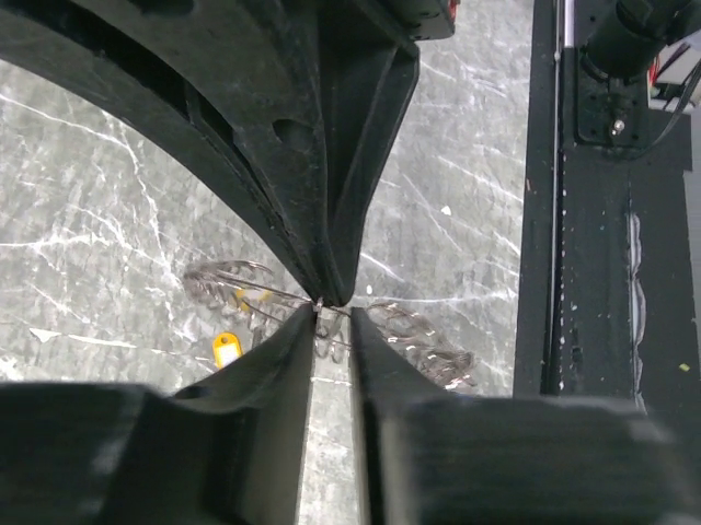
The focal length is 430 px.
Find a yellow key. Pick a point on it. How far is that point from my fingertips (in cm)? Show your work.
Where the fingertips would meet: pixel (332, 316), depth: about 14.9 cm
Yellow key: pixel (227, 347), depth: about 37.5 cm
Ahead = object depth - fingertip depth = 37.5 - 14.9 = 22.6 cm
Right of the fingertips: about -10.1 cm
Down from the fingertips: about 5.4 cm
Total distance = sqrt(ahead^2 + right^2 + down^2) = sqrt(22.6^2 + (-10.1)^2 + 5.4^2) = 25.3 cm
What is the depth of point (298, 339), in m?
0.11
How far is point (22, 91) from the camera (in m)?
0.45
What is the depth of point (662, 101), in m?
0.43
